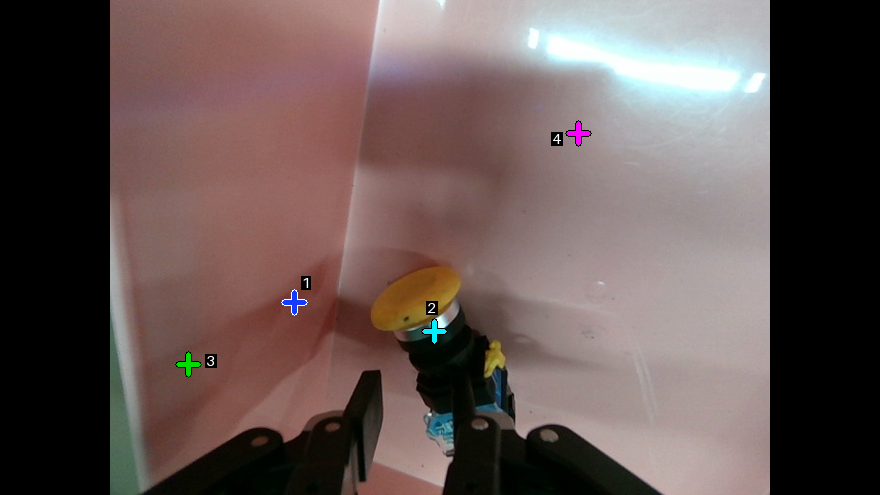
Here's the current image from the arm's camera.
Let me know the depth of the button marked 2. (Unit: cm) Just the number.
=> 15.3
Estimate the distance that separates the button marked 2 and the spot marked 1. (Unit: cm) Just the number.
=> 5.6
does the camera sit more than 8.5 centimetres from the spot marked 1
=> Yes.
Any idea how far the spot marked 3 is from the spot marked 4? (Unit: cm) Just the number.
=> 14.4
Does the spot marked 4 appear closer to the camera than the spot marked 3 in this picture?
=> No.
